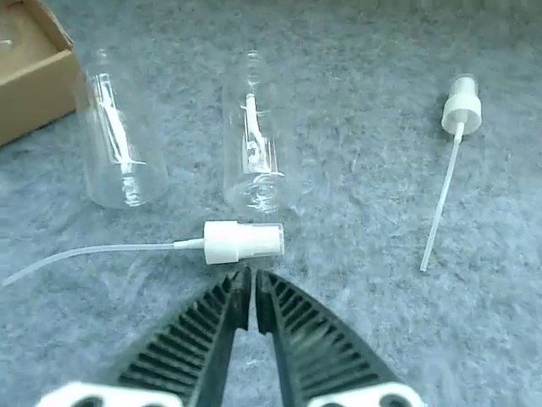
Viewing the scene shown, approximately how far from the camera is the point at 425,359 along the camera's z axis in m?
0.18

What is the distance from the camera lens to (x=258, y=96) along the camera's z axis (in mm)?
264

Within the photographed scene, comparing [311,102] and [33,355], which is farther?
[311,102]

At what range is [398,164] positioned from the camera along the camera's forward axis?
23.9cm

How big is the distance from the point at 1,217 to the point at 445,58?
314 millimetres

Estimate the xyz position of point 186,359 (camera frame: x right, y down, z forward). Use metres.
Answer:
(-0.021, 0.035, 0.085)

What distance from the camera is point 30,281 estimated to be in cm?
19.9

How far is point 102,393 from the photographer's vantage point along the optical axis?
0.07 metres

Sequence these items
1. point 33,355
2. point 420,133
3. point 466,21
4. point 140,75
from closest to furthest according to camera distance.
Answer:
point 33,355, point 420,133, point 140,75, point 466,21

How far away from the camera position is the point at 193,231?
214mm

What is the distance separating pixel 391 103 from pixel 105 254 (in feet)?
0.67

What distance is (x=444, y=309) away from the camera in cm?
19.4

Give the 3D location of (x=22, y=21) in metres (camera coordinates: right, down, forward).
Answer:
(-0.203, -0.143, 0.298)

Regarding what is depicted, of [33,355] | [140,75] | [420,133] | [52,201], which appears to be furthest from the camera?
[140,75]

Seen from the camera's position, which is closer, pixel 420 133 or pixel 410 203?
pixel 410 203

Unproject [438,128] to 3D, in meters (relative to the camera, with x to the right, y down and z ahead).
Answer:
(0.104, -0.050, 0.254)

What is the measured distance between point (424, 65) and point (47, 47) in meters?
0.28

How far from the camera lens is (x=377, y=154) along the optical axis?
242 mm

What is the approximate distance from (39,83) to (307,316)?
0.22 metres

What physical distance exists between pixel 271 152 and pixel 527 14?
10.51 inches

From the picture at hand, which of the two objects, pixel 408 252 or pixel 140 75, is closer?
pixel 408 252

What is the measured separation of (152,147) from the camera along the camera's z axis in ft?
0.74

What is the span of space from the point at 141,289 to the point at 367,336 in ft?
0.38
